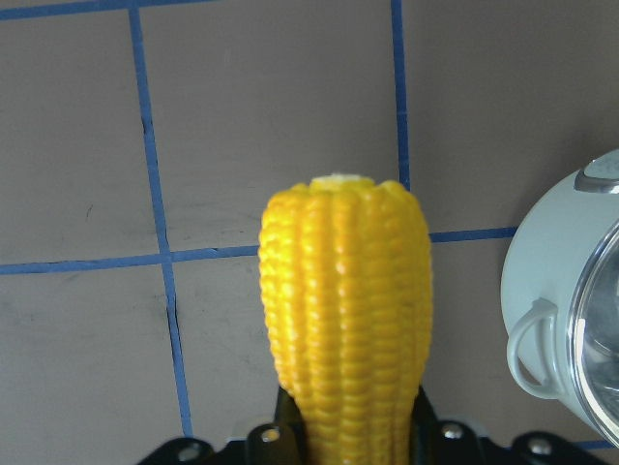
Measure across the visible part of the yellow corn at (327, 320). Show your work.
Real size ≈ 4.9 cm
Endpoints: (265, 320), (431, 320)
Apparent size = 431 - 265 = 166 px
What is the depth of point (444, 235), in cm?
43.8
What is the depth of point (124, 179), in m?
0.433
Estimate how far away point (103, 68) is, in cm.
41.6
